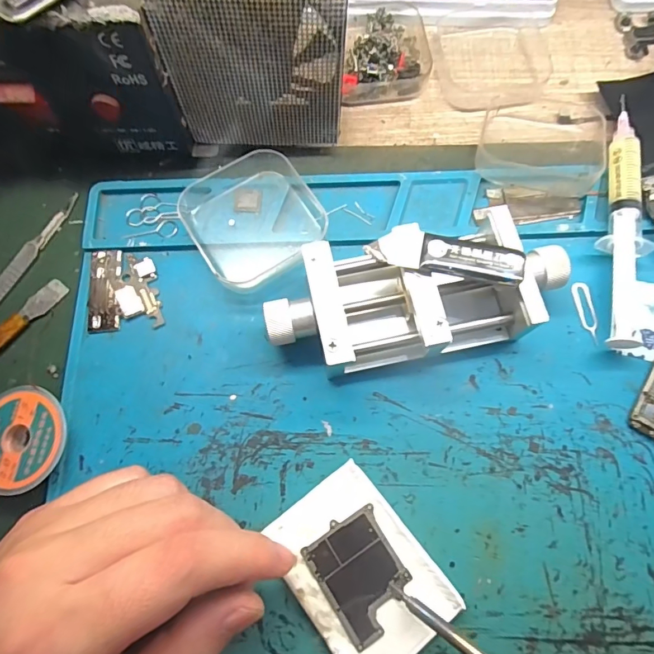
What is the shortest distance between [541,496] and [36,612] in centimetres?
19.0

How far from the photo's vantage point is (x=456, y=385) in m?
0.207

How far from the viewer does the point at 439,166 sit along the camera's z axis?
0.246 meters

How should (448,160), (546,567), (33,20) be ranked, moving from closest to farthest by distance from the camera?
(33,20)
(546,567)
(448,160)

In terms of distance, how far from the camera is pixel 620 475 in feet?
0.638

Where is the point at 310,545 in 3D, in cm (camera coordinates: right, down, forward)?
(-0.7, 9.2, 18.2)

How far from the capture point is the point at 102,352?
0.213 m

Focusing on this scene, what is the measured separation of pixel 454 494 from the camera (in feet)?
0.636

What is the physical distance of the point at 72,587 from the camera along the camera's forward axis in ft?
0.423

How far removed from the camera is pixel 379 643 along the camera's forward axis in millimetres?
173

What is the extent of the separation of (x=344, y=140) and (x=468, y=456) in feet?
0.605

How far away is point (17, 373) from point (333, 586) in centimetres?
17.9

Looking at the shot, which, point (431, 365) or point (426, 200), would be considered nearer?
point (431, 365)

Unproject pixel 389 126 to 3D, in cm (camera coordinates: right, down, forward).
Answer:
(3.7, -11.8, 25.7)

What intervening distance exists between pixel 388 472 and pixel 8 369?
190 mm

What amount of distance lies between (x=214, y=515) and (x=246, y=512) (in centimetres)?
3.5

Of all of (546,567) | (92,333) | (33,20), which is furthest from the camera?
(92,333)

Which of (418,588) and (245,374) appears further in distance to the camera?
(245,374)

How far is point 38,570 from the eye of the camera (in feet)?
0.436

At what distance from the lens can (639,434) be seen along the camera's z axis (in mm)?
199

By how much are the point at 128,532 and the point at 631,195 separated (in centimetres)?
26.4

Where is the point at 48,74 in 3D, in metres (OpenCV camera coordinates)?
(-0.118, -0.107, 0.184)

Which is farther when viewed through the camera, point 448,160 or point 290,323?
point 448,160
